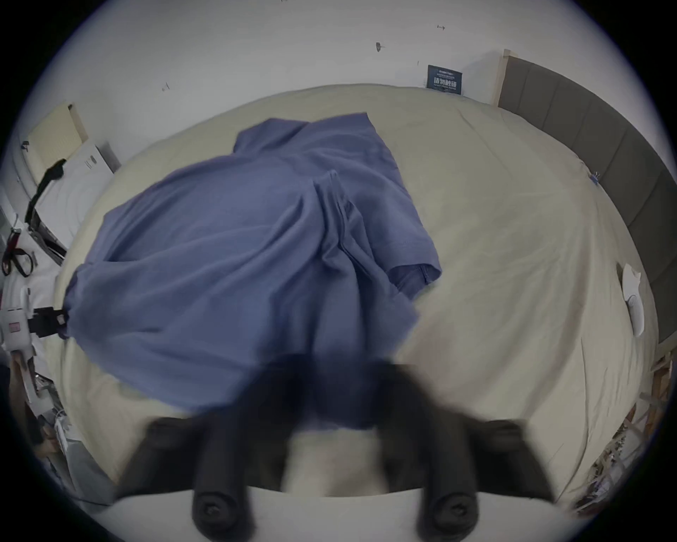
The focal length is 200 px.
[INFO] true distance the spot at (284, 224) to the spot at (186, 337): 117 mm
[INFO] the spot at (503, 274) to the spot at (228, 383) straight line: 221 mm
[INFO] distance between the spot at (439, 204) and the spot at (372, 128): 132 mm
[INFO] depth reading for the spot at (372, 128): 208 mm
